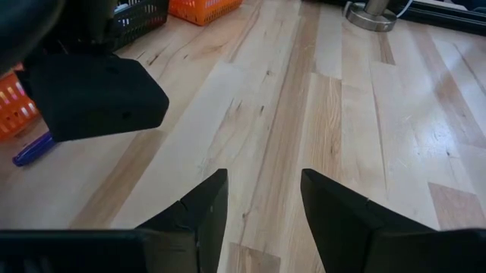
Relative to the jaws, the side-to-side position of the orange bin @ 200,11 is 0.082 meters left.
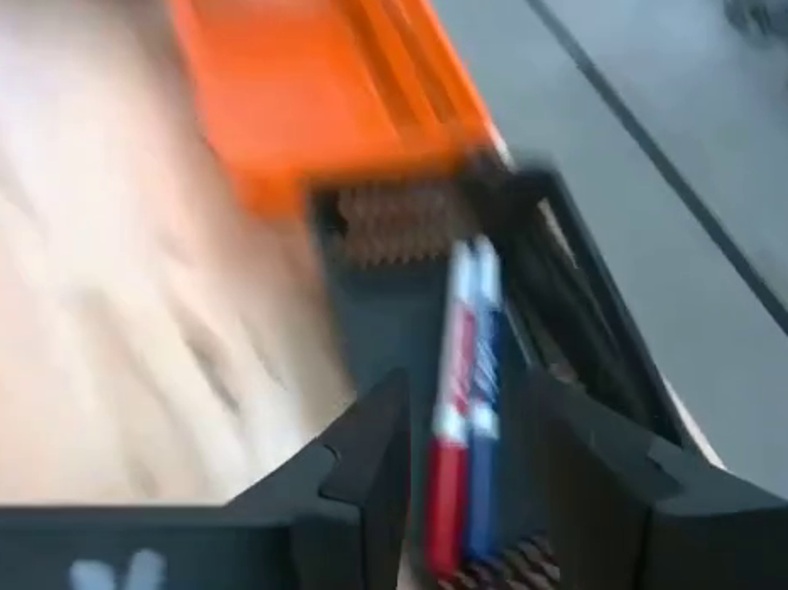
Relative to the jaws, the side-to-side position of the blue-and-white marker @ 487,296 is 0.023 meters right.
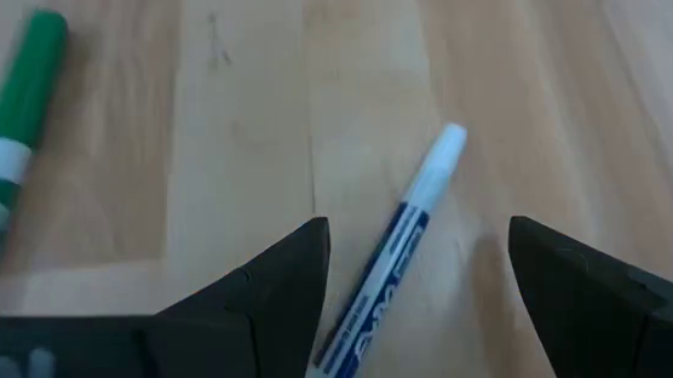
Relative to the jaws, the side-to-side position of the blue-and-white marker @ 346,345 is 0.019 meters left.
